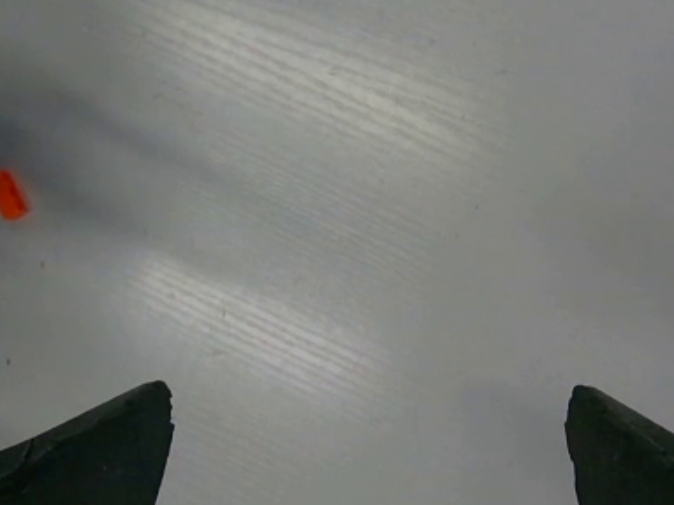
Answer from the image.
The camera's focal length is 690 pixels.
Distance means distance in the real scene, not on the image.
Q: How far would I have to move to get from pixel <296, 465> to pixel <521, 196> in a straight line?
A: 0.166 meters
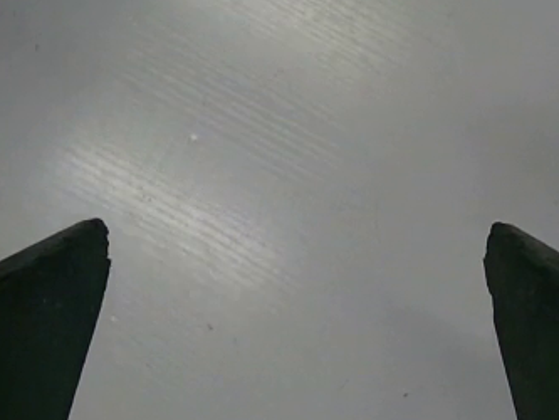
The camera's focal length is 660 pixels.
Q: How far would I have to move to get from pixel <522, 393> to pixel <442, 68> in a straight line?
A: 0.219 meters
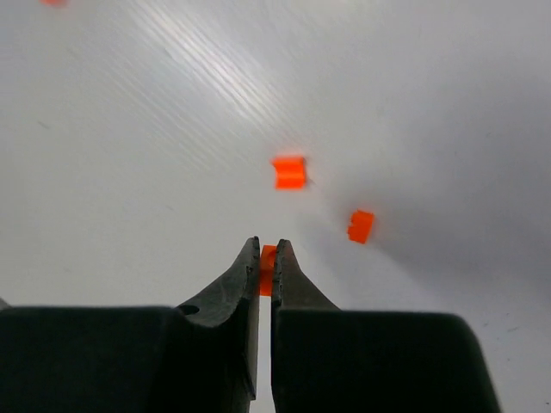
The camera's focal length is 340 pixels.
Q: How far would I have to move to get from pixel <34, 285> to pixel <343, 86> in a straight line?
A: 0.329 meters
